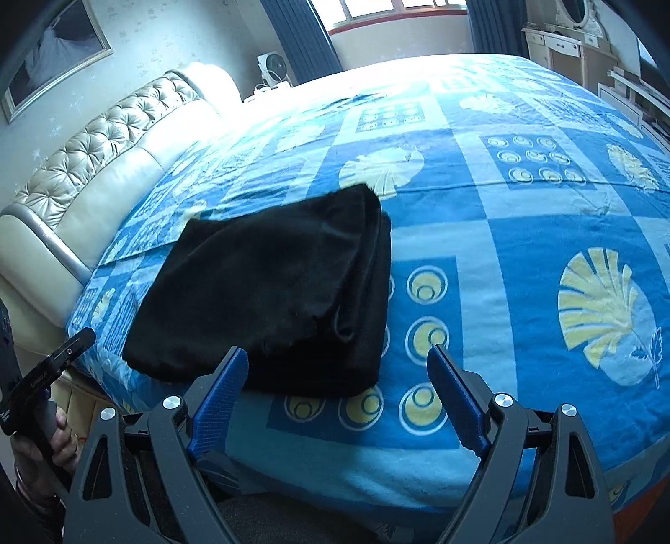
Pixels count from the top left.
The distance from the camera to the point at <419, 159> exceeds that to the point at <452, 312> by 13 centimeters.
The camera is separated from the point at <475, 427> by 6 centimeters.
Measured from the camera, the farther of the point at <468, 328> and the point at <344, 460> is the point at <468, 328>.
